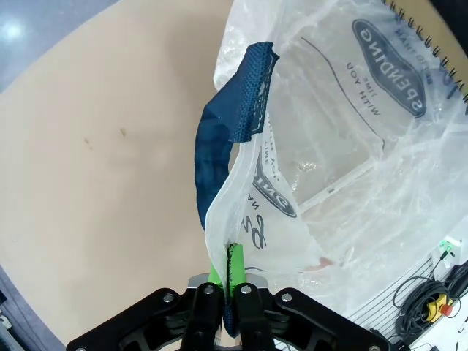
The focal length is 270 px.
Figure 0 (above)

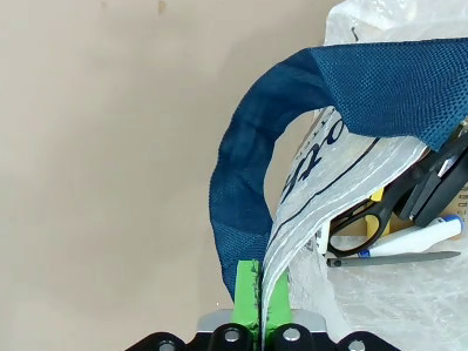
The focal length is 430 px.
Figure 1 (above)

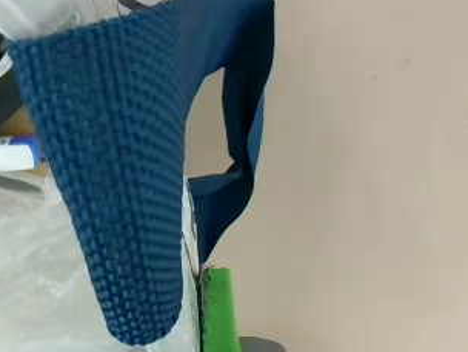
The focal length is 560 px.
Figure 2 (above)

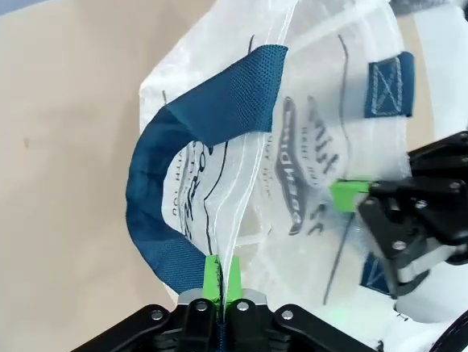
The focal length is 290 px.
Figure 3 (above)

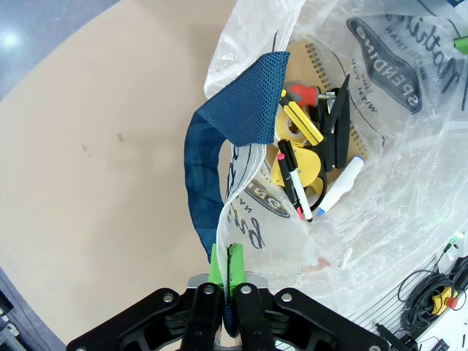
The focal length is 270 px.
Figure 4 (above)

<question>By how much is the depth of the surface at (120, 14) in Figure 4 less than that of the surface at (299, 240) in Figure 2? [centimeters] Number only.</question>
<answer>11.5</answer>
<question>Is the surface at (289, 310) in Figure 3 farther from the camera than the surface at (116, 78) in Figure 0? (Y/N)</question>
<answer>N</answer>
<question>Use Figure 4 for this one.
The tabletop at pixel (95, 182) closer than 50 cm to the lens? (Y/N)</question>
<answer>Y</answer>
